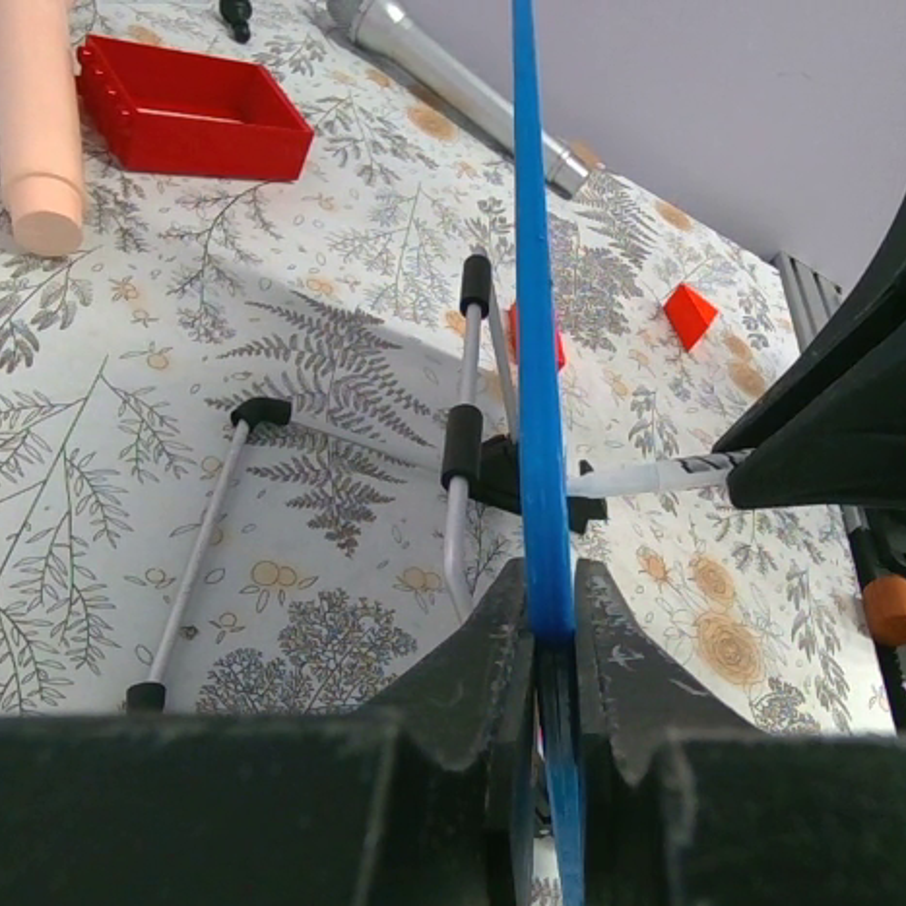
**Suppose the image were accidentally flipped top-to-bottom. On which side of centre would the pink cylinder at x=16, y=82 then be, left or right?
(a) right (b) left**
(b)

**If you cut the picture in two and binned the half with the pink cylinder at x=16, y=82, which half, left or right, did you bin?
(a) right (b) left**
(b)

